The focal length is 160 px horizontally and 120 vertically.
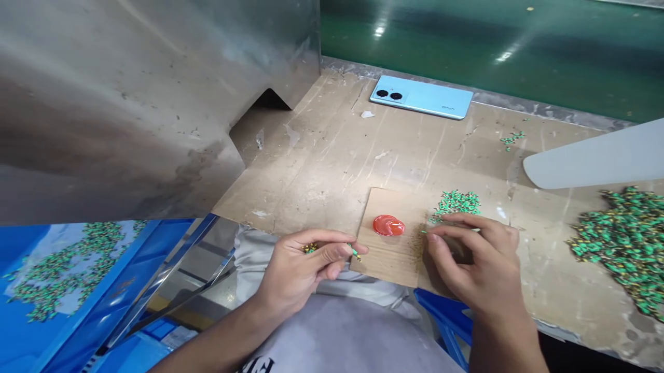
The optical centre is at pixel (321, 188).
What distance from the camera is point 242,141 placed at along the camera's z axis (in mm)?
281

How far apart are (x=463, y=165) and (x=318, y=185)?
0.23 metres

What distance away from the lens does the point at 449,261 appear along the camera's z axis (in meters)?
0.18

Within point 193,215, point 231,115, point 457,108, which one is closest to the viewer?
point 231,115

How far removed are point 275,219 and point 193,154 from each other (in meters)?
0.15

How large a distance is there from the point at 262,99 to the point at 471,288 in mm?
458

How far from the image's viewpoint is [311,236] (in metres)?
0.17

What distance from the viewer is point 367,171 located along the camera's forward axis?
0.26m

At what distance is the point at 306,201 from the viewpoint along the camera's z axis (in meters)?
0.25

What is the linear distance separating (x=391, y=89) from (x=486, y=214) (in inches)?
12.13

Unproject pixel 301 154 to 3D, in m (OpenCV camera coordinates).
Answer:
(-0.033, -0.074, 0.269)

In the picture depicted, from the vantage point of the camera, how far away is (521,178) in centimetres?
24.8

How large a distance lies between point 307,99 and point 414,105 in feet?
0.61

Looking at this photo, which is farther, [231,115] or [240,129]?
[240,129]

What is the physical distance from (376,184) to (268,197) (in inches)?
6.76

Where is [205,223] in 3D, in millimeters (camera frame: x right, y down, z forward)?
(-341, 139, 476)

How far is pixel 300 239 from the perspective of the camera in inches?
6.89

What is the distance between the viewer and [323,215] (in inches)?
9.58

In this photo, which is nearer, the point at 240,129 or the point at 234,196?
the point at 234,196

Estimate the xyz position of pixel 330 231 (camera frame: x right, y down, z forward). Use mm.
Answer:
(9, 59, 167)

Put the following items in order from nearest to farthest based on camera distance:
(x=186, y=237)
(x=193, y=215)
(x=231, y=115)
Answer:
(x=231, y=115), (x=193, y=215), (x=186, y=237)

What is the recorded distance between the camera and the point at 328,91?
29.5 centimetres
